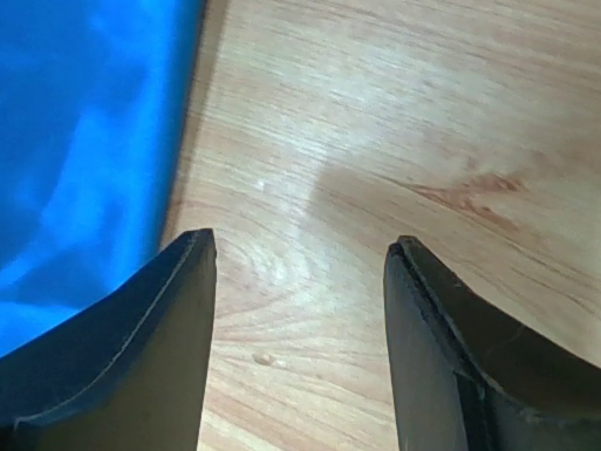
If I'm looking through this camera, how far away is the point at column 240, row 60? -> 17.8 centimeters
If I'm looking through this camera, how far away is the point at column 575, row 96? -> 15.2 centimeters
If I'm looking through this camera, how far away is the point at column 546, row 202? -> 15.9 centimeters
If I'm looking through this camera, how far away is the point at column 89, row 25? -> 18.8 centimeters
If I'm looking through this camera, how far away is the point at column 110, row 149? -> 19.2 centimeters
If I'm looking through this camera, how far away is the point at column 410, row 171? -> 16.9 centimeters
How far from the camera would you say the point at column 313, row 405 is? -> 19.1 centimeters
